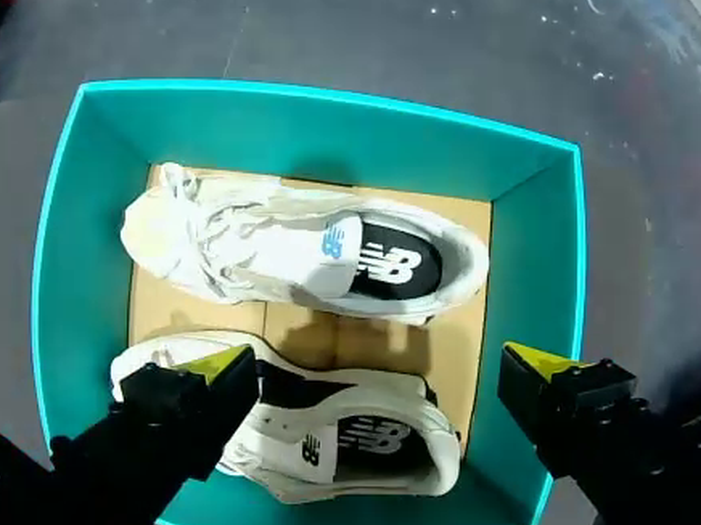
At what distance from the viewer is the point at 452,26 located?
0.350 meters

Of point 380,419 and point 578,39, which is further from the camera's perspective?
point 578,39

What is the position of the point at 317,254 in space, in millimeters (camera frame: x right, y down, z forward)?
(-22, -5, 223)

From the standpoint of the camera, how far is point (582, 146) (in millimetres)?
353

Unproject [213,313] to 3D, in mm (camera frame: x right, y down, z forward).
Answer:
(-127, 49, 295)

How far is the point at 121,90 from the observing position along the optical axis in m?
0.171

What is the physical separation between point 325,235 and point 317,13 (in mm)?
308

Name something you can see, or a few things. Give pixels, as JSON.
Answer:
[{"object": "shoe", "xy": [341, 442]}]

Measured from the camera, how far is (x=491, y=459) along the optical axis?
260mm

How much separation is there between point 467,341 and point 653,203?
38.3 cm

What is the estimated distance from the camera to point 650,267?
35.1cm

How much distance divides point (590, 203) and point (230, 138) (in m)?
0.410

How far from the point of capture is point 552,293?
0.213 meters

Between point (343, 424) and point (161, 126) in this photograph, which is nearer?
point (161, 126)

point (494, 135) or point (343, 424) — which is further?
point (343, 424)

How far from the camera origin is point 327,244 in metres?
0.222

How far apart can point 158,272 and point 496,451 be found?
32.4 cm

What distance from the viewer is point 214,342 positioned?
0.261 metres
